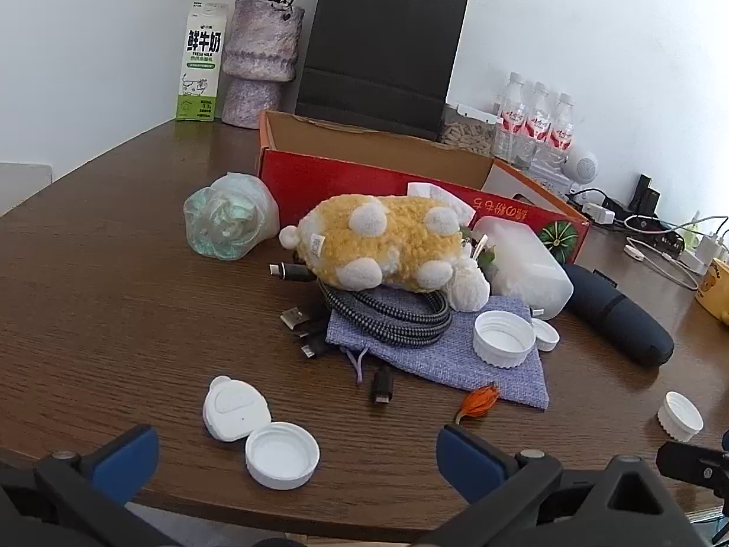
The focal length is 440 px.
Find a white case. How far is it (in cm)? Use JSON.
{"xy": [236, 408], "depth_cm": 18.6}
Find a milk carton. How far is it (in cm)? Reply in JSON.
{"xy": [201, 68], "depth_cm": 69.5}
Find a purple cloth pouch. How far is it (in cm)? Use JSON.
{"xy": [450, 349], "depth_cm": 26.1}
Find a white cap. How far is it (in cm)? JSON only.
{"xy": [282, 454], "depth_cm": 17.8}
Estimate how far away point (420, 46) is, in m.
0.631
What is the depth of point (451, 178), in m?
0.566
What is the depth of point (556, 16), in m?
0.634
